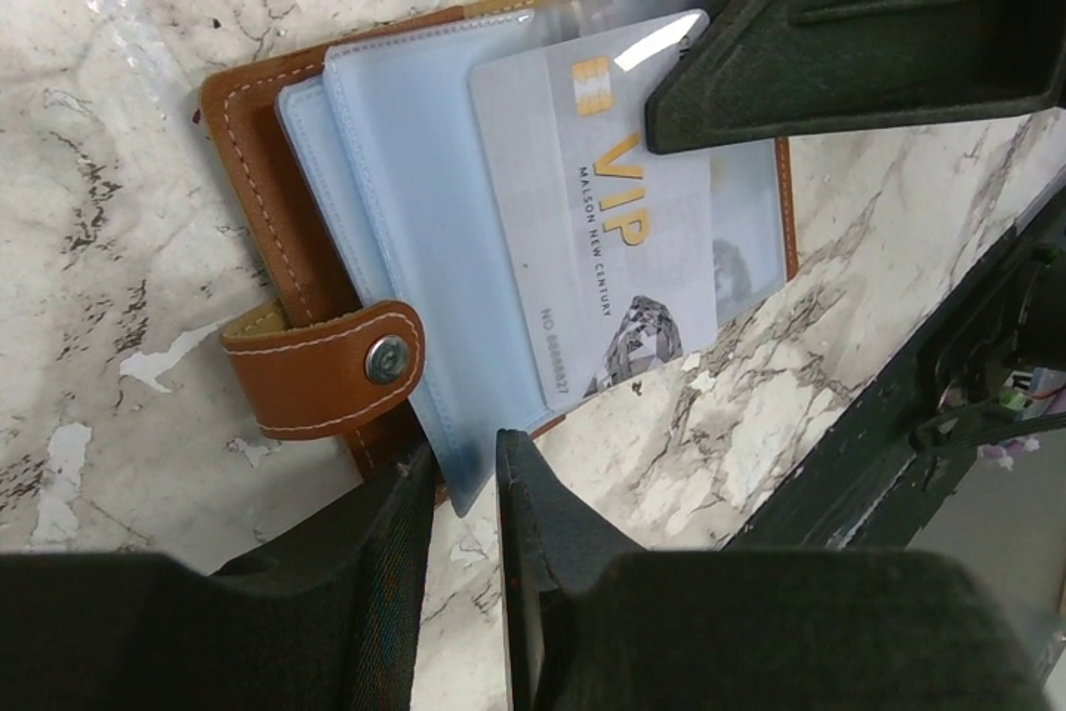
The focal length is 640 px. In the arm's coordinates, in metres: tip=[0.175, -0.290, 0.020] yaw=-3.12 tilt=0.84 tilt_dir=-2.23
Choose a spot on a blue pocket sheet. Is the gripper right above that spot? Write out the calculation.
Blue pocket sheet: pixel (467, 459)
Going straight down, the gripper lands at: (466, 443)
Error right in the image ≈ -0.001 m
Error up in the image ≈ -0.003 m
Image right, in the arm's axes = (cos(yaw), sin(yaw)) = (cos(-3.12), sin(-3.12)) = (-1.000, -0.022)
Image up, in the arm's axes = (-sin(yaw), cos(yaw)) = (0.022, -1.000)
Move = error right × image right + error up × image up = -0.001 × (-1.000, -0.022) + (-0.003) × (0.022, -1.000) = (0.001, 0.003) m
Target = tip + move = (0.175, -0.290) + (0.001, 0.003) = (0.176, -0.287) m
Distance to move = √(0.001² + 0.003²) = 0.003 m
Lined up (within 0.02 m)? 0.003 < 0.02, so yes
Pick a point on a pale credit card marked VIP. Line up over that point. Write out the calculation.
Pale credit card marked VIP: pixel (604, 252)
Going straight down, the gripper lands at: (466, 443)
Error right in the image ≈ 0.037 m
Error up in the image ≈ 0.042 m
Image right, in the arm's axes = (cos(yaw), sin(yaw)) = (cos(-3.12), sin(-3.12)) = (-1.000, -0.022)
Image up, in the arm's axes = (-sin(yaw), cos(yaw)) = (0.022, -1.000)
Move = error right × image right + error up × image up = 0.037 × (-1.000, -0.022) + 0.042 × (0.022, -1.000) = (-0.036, -0.043) m
Target = tip + move = (0.175, -0.290) + (-0.036, -0.043) = (0.139, -0.333) m
Distance to move = √((-0.036)² + (-0.043)²) = 0.056 m
Lined up to begin with (within 0.02 m)? 0.056 ≥ 0.02, so no
